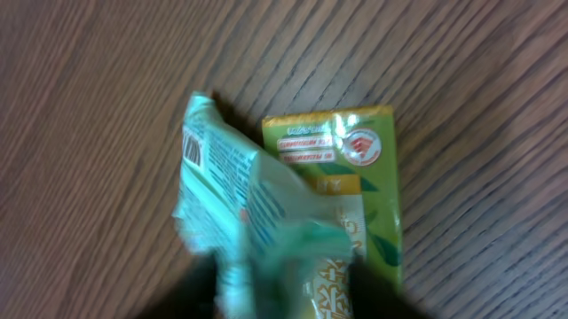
Input: Should a planner that only sees the right half of the picture be able to grasp the barcode seen at (192, 145)?
Output: No
Input: From the camera's view, which side of the gripper is the barcode seen at (192, 145) on, right or left?
Output: Left
